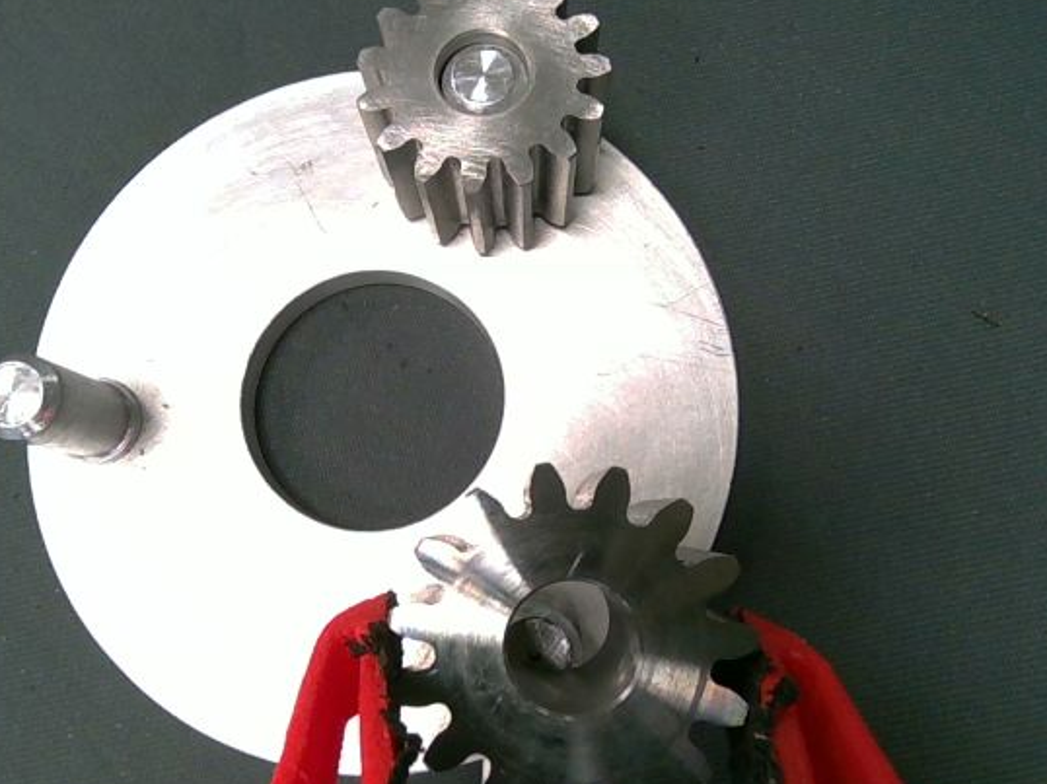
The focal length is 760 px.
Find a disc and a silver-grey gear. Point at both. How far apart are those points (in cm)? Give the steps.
Disc: pixel (207, 586), depth ≈ 13.8 cm
Silver-grey gear: pixel (483, 96), depth ≈ 12.2 cm
Gap in the image plane ≈ 9.7 cm
Depth gap = 13.8 − 12.2 = 1.6 cm
Total distance = √(gap in the image plane² + depth gap²) = √(9.7² + 1.6²) = 9.8 cm
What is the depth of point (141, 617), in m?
0.138
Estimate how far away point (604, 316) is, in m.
0.142
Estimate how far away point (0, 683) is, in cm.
14.4
